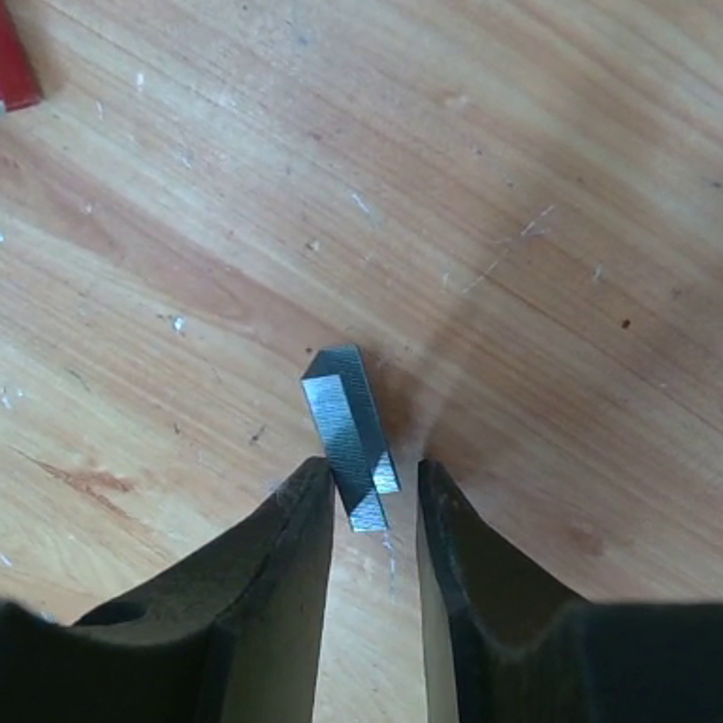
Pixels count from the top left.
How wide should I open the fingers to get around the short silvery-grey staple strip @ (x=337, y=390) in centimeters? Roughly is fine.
1 cm
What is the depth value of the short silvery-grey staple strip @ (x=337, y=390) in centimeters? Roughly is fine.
13 cm
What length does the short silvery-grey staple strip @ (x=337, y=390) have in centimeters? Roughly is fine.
4 cm
